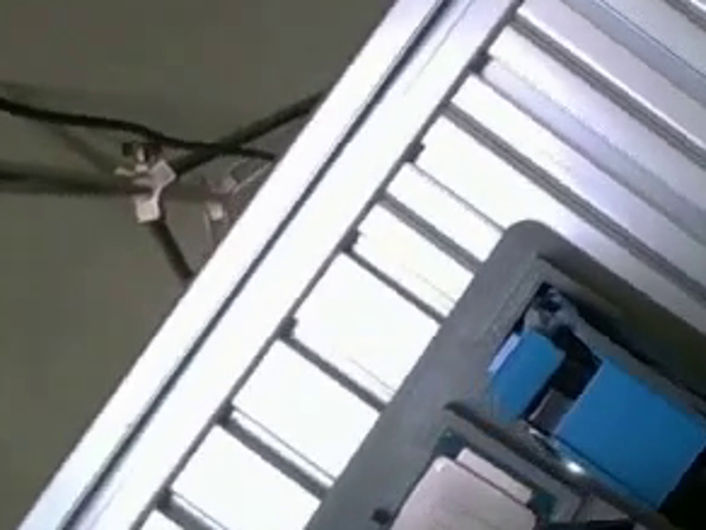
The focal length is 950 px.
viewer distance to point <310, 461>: 14.0 inches
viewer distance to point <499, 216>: 13.4 inches
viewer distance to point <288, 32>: 45.3 inches
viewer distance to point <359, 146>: 13.7 inches
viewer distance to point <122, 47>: 46.8 inches
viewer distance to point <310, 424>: 14.0 inches
